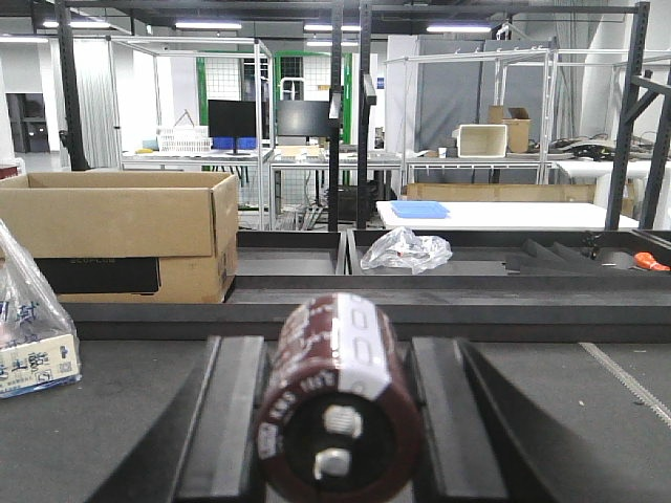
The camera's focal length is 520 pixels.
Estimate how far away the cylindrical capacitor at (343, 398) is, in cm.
8.8
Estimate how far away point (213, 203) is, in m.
0.961
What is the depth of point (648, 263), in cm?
164.0
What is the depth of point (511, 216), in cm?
214.7
